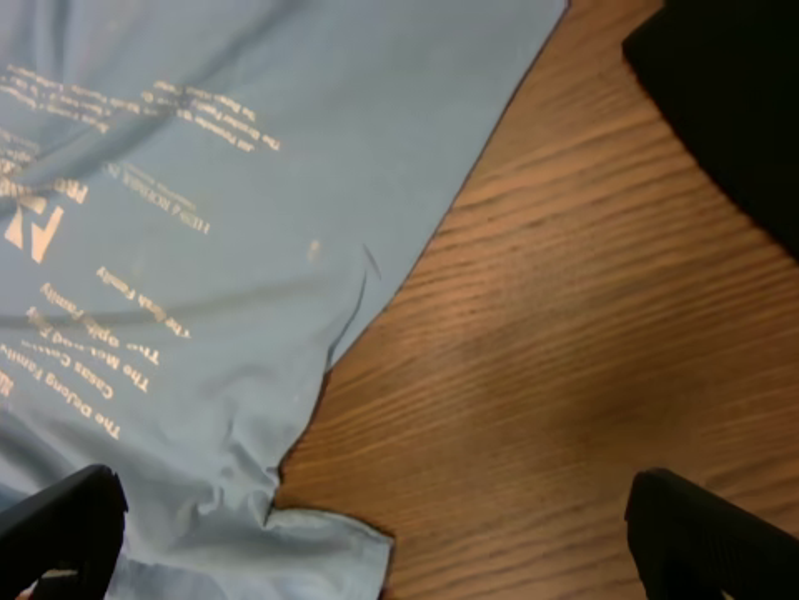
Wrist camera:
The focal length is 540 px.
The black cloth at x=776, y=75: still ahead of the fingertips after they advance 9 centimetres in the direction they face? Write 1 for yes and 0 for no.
1
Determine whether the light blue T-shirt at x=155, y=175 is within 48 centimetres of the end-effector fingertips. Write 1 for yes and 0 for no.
1
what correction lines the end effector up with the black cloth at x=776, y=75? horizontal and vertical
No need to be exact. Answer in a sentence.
Move 17 centimetres right and 6 centimetres up to align with the black cloth at x=776, y=75.
